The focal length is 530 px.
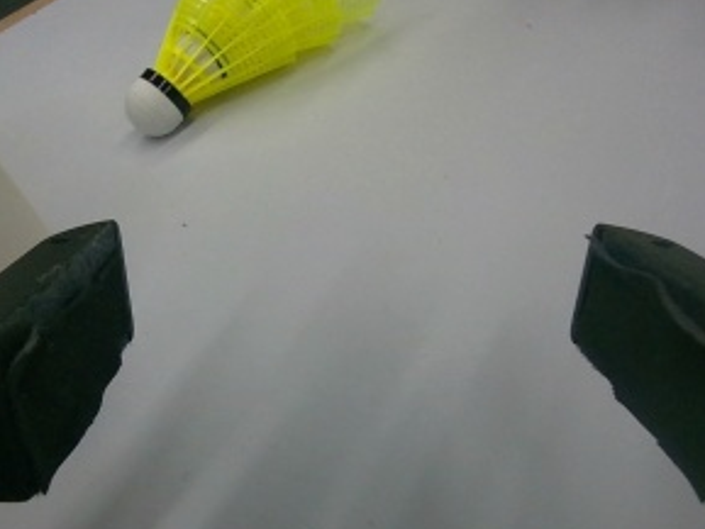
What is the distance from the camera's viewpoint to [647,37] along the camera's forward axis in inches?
9.64

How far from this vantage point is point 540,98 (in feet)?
0.74

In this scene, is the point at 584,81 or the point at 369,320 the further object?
the point at 584,81

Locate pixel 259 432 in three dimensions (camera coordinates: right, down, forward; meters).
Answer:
(-0.026, 0.046, 0.144)

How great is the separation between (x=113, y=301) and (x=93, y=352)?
10mm

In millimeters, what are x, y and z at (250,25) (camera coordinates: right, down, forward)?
(-47, -110, 242)

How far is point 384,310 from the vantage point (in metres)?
0.17

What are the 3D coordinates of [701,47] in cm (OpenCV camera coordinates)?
(14.6, -9.1, 23.3)

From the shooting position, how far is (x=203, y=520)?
130 millimetres

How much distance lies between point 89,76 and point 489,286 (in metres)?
0.28

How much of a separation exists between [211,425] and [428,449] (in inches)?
2.38

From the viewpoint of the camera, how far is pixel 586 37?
0.826ft

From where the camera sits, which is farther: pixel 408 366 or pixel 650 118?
pixel 650 118

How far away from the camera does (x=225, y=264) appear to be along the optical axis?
0.19 m

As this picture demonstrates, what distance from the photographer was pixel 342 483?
132 mm

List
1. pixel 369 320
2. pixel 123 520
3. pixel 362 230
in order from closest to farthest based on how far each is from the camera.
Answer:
pixel 123 520 < pixel 369 320 < pixel 362 230

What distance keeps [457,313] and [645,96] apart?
12.9 centimetres

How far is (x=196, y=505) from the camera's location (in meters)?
0.13

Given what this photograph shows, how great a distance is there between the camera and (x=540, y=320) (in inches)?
6.12

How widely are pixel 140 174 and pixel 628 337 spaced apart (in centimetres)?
21.1

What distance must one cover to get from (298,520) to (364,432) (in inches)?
1.07

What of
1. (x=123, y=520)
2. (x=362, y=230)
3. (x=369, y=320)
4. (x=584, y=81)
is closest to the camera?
(x=123, y=520)

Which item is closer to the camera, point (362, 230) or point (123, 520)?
point (123, 520)
